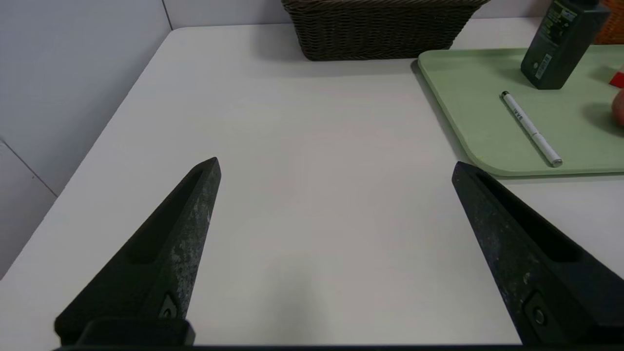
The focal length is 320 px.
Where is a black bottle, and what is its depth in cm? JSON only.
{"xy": [575, 18], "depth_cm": 36.3}
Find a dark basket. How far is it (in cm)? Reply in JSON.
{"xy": [349, 29], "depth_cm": 44.7}
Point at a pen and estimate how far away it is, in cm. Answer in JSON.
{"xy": [520, 116], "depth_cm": 37.3}
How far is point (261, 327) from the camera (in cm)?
22.1
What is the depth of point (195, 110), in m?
0.407
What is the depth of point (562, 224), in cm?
27.4
